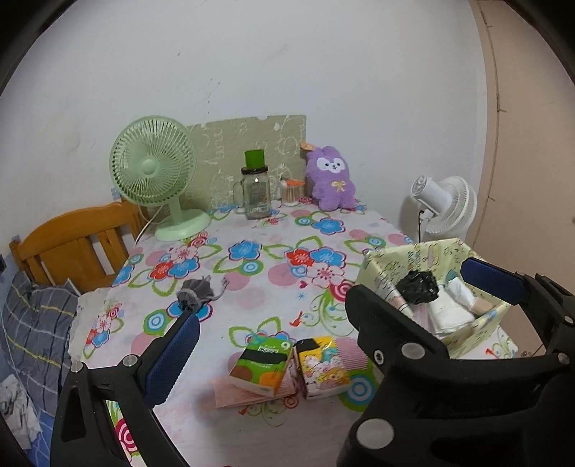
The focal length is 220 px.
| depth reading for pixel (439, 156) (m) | 0.78 |
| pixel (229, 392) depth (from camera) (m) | 0.21 |
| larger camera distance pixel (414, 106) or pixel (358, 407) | pixel (414, 106) |
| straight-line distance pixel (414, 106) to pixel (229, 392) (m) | 1.03 |
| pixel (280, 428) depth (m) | 0.18 |
